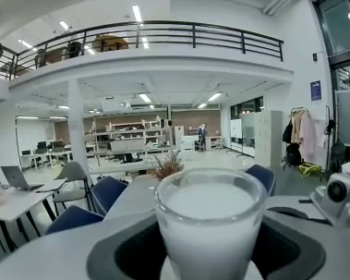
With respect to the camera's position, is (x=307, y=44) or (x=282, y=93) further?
(x=282, y=93)

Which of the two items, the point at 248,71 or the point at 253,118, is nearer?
the point at 248,71

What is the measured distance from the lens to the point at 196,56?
270.6 cm

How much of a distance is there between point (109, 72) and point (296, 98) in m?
4.594

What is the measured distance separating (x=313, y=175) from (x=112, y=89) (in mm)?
6191

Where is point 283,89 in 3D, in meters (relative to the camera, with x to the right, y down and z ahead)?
(3.139, -1.594, 3.242)

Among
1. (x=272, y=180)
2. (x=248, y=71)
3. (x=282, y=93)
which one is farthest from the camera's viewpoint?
(x=282, y=93)

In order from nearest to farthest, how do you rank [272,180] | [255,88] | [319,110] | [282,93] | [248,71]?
[272,180]
[319,110]
[248,71]
[282,93]
[255,88]

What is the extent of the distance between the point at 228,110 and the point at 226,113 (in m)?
0.155

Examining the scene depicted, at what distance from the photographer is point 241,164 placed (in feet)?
14.493

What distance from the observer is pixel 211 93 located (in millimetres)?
5133

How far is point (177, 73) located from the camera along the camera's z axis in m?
3.006

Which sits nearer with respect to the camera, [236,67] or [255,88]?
[236,67]

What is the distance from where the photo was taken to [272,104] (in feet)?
12.630

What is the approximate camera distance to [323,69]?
5.946 feet

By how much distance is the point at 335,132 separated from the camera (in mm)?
1844

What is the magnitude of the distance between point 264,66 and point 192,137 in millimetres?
3935

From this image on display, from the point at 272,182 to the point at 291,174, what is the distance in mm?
2753

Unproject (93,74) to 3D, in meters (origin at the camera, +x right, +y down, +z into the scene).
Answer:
(-1.774, -1.373, 2.771)

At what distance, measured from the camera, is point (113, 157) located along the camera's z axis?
7.289 m

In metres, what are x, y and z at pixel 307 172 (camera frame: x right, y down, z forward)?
(2.815, 0.703, 2.098)

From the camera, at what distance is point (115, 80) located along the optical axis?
396.8cm

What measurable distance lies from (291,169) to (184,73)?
3.563m
